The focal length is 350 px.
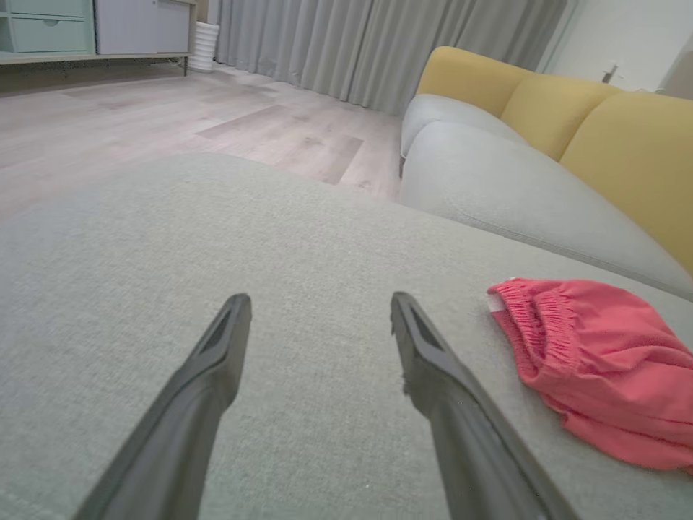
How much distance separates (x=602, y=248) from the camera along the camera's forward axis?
2.261 ft

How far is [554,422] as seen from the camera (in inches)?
9.32

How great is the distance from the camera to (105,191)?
34.3 centimetres

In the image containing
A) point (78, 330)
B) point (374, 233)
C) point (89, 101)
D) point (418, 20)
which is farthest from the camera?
point (418, 20)

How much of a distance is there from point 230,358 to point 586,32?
3.29 m

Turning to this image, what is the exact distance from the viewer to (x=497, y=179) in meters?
0.84

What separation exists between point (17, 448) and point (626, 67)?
2.59 meters

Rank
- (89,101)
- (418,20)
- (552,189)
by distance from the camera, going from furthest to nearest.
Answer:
(418,20) → (89,101) → (552,189)

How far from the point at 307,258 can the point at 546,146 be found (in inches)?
69.68

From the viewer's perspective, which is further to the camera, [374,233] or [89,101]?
[89,101]

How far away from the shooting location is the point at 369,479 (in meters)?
0.18

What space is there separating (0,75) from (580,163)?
2735 millimetres

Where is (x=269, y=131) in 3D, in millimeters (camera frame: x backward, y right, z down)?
(-1994, -437, -726)

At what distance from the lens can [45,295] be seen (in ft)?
0.70

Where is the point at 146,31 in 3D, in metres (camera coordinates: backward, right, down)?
(-2.072, -1.222, -1.402)

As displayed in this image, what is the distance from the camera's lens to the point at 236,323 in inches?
3.50

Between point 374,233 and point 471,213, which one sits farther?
point 471,213

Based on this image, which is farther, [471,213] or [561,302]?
[471,213]

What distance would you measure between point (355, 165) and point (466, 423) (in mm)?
1891

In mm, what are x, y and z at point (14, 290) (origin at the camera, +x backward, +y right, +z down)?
(-212, -221, 20)

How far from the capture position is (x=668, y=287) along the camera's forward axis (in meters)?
0.68

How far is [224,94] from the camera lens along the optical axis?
2.46 metres

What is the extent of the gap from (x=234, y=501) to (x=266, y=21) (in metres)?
4.09
